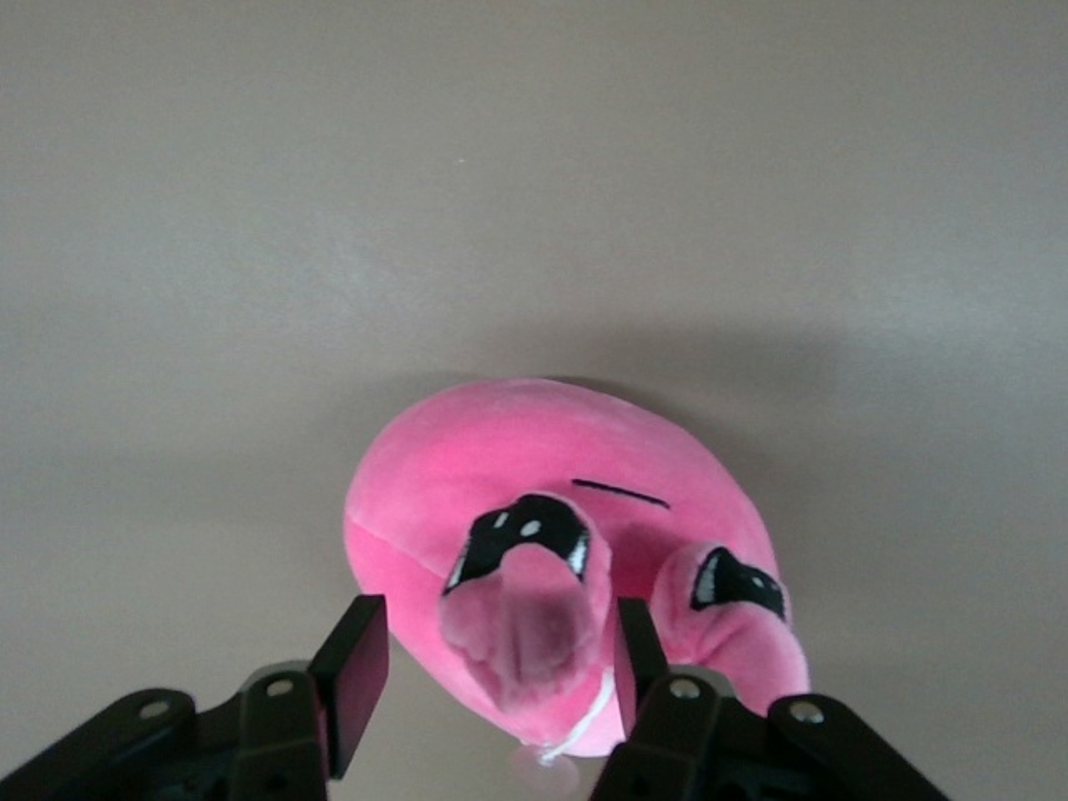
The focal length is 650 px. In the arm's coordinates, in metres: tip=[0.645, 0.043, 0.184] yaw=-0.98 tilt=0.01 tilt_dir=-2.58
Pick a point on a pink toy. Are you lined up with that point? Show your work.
Pink toy: pixel (491, 558)
Spot straight below the gripper: (498, 651)
Offset right in the image ≈ -0.002 m
Offset up in the image ≈ 0.021 m
Image right, in the arm's axes = (cos(yaw), sin(yaw)) = (cos(-0.98), sin(-0.98)) = (0.557, -0.830)
Image up, in the arm's axes = (-sin(yaw), cos(yaw)) = (0.830, 0.557)
Move = offset right × image right + offset up × image up = -0.002 × (0.557, -0.830) + 0.021 × (0.830, 0.557) = (0.016, 0.013) m
New position = tip + move = (0.645, 0.043) + (0.016, 0.013) = (0.661, 0.056) m
Distance to move = √(0.016² + 0.013²) = 0.021 m
Lined up (within 0.02 m)? 0.021 ≥ 0.02, so no
